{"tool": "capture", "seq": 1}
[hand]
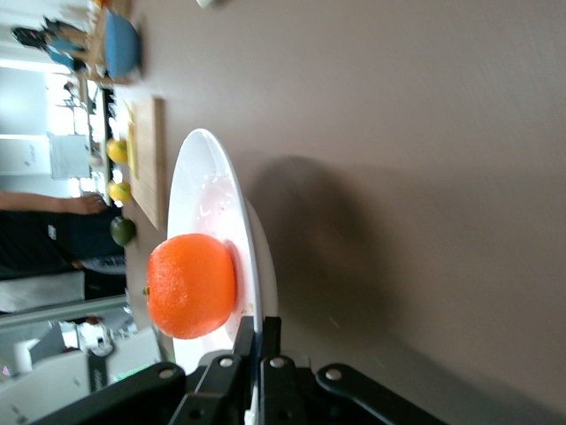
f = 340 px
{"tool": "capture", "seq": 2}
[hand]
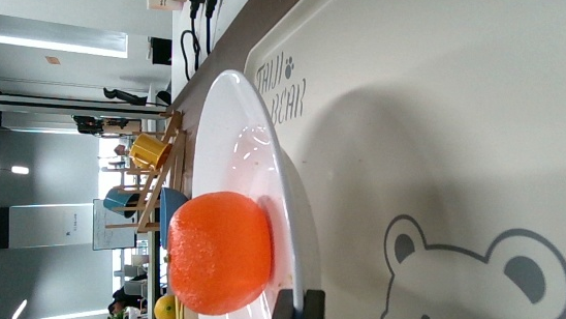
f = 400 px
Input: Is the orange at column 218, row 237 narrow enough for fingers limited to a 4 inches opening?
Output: yes
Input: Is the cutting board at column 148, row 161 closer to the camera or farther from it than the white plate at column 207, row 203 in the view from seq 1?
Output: farther
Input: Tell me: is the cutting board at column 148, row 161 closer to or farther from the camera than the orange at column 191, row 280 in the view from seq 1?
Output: farther
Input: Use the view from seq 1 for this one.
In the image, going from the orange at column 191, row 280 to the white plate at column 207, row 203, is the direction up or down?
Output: up
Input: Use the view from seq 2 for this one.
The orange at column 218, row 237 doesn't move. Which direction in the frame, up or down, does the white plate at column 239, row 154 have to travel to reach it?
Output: down
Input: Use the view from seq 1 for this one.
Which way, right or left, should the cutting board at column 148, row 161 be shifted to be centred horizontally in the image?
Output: right
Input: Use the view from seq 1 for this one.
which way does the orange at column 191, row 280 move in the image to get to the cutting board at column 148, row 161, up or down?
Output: up
